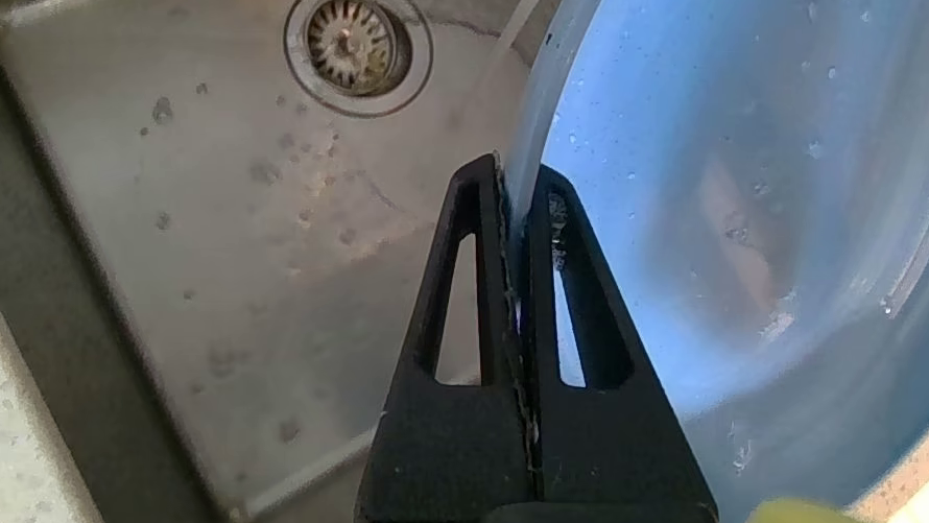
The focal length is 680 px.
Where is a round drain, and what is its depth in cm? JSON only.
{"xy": [357, 33], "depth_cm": 55.8}
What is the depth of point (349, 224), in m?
0.515
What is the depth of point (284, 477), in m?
0.458
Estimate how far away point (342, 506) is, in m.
0.452
